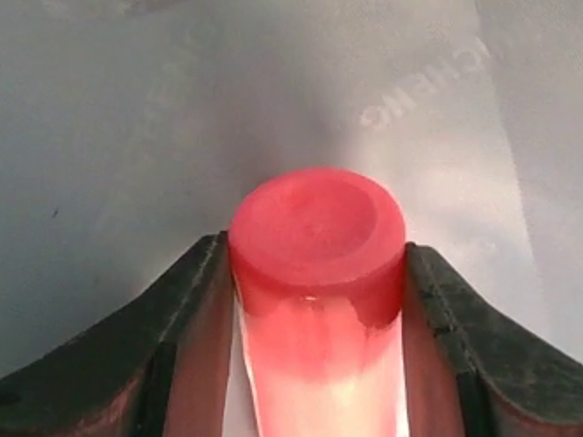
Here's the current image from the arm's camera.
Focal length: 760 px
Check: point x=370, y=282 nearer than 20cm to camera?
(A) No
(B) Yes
(B)
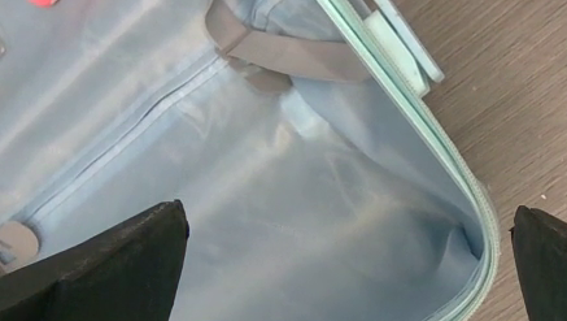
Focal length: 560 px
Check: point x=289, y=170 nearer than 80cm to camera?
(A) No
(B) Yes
(B)
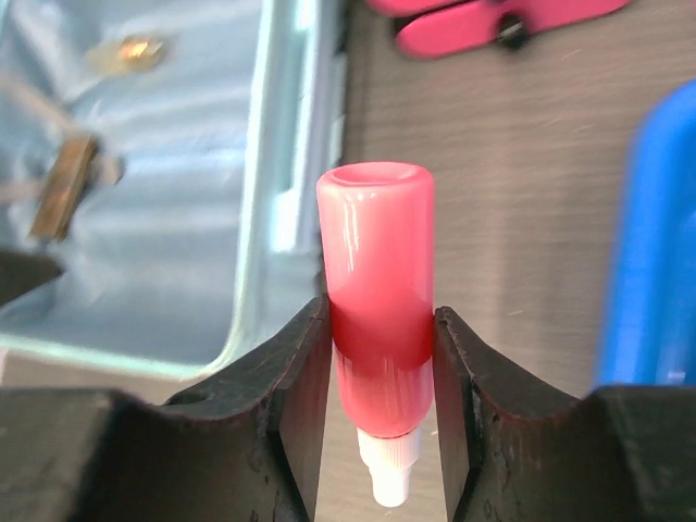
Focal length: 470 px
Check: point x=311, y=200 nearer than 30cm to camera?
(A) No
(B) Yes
(A)
